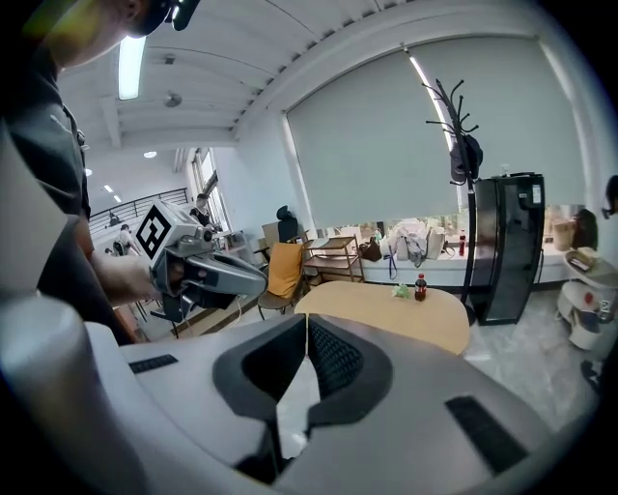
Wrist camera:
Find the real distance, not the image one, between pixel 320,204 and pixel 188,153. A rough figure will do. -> approximately 21 ft
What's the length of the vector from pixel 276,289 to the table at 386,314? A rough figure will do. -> approximately 3 ft
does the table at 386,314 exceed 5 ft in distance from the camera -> no
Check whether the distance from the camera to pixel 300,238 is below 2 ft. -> no
